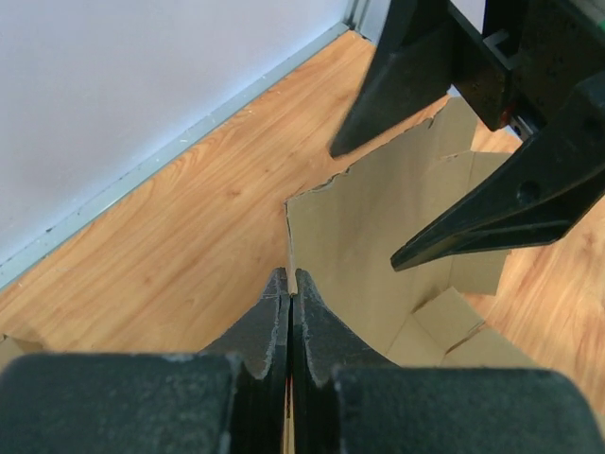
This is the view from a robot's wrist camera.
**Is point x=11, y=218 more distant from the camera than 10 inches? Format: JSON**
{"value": true}

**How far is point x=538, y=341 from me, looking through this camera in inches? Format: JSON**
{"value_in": 19.4}

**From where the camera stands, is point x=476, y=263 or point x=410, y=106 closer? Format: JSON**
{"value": "point x=410, y=106"}

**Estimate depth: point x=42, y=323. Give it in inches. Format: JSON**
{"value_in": 15.7}

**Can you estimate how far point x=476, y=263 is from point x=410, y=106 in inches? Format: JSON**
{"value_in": 11.9}

